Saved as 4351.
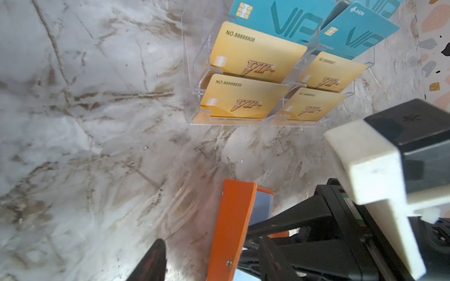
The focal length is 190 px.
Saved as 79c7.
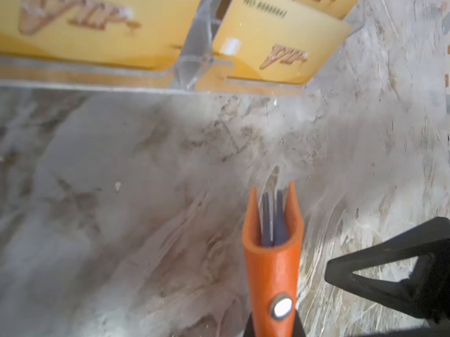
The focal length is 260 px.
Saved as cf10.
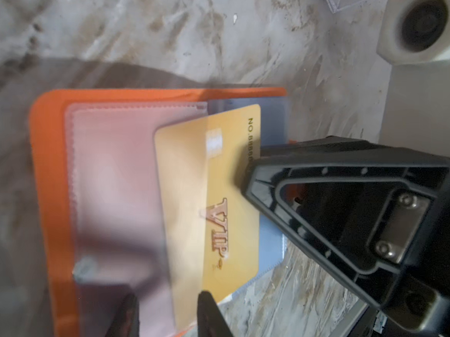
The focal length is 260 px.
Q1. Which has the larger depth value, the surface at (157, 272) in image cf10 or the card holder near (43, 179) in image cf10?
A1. surface at (157, 272) in image cf10

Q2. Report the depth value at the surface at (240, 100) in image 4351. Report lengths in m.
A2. 0.179

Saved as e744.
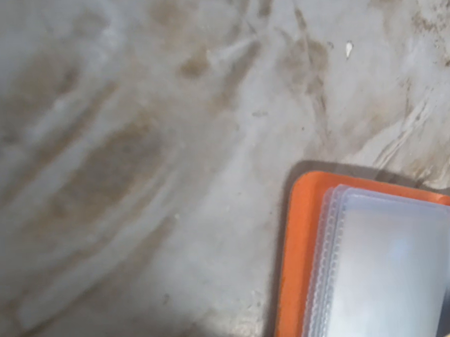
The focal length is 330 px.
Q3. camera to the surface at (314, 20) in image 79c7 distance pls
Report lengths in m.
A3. 0.132

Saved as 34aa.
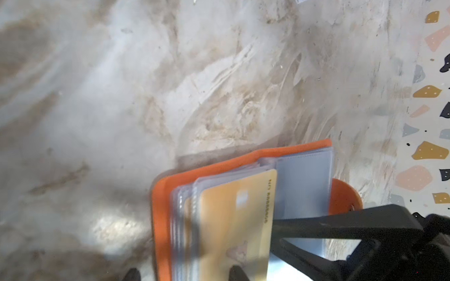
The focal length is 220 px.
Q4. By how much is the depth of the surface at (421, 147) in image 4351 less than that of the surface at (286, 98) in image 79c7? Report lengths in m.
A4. 0.106

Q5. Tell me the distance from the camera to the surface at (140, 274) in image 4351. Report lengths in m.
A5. 0.068

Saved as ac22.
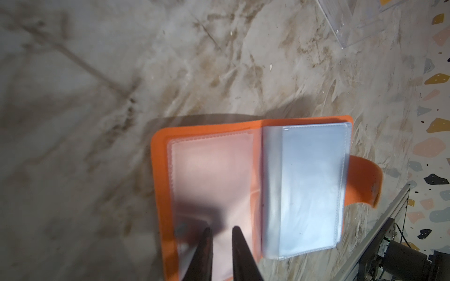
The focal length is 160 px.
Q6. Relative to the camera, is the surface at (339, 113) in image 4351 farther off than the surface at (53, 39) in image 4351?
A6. Yes.

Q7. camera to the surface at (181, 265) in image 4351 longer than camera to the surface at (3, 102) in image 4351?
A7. Yes.

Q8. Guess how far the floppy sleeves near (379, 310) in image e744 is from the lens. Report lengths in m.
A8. 0.091

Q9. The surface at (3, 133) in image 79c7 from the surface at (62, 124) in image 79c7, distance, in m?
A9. 0.016

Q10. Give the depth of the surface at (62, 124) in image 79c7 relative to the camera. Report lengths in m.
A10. 0.114

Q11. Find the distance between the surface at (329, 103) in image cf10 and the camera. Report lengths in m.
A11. 0.228

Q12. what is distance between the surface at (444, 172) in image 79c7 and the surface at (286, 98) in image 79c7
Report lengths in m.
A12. 0.447

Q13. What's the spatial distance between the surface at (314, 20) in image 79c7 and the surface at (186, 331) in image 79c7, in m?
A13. 0.163

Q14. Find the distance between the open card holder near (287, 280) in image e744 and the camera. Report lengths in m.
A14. 0.086

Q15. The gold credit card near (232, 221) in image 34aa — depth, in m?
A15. 0.112

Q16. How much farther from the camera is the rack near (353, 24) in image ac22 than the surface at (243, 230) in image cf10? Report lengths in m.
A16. 0.044

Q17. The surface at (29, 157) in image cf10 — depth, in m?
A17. 0.067

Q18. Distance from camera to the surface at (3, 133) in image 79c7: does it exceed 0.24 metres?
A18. No.

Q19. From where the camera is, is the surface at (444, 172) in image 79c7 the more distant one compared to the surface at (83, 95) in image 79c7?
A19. Yes.

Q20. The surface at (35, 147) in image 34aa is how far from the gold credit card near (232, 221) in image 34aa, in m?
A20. 0.088

